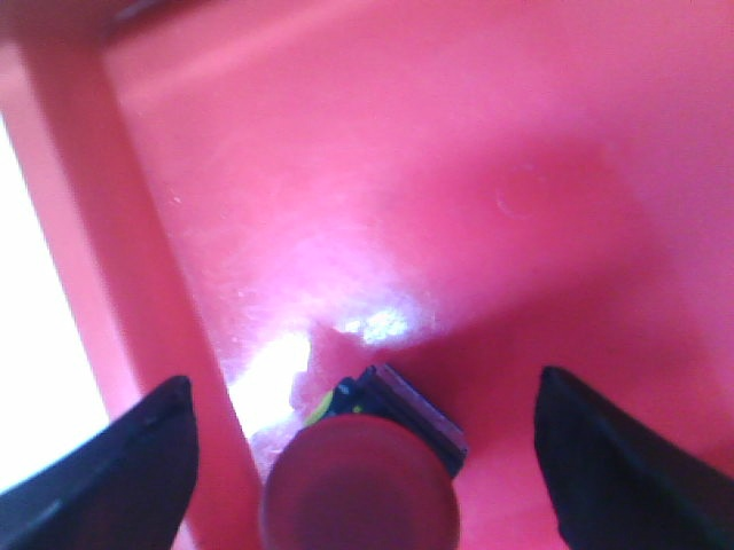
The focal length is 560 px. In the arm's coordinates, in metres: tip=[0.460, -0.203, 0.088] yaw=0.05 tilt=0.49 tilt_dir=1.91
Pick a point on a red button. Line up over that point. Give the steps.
Red button: pixel (361, 482)
Going straight down, the gripper lands at: (377, 416)
Offset right in the image ≈ -0.001 m
Offset up in the image ≈ -0.009 m
Image right, in the arm's axes = (cos(yaw), sin(yaw)) = (cos(0.05), sin(0.05)) = (0.999, 0.050)
Image up, in the arm's axes = (-sin(yaw), cos(yaw)) = (-0.050, 0.999)
Move = offset right × image right + offset up × image up = -0.001 × (0.999, 0.050) + (-0.009) × (-0.050, 0.999) = (-0.001, -0.009) m
Goal = tip + move = (0.460, -0.203) + (-0.001, -0.009) = (0.459, -0.212) m
Length of the move = √((-0.001)² + (-0.009)²) = 0.009 m
Lined up to begin with (within 0.02 m)? 0.009 < 0.02, so yes
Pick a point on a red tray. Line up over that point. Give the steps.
Red tray: pixel (482, 185)
Going straight down, the gripper lands at: (377, 416)
Offset right in the image ≈ 0.025 m
Offset up in the image ≈ 0.062 m
Image right, in the arm's axes = (cos(yaw), sin(yaw)) = (cos(0.05), sin(0.05)) = (0.999, 0.050)
Image up, in the arm's axes = (-sin(yaw), cos(yaw)) = (-0.050, 0.999)
Move = offset right × image right + offset up × image up = 0.025 × (0.999, 0.050) + 0.062 × (-0.050, 0.999) = (0.022, 0.063) m
Goal = tip + move = (0.460, -0.203) + (0.022, 0.063) = (0.482, -0.140) m
Length of the move = √(0.022² + 0.063²) = 0.067 m
Lined up to begin with (within 0.02 m)? 0.067 ≥ 0.02, so no
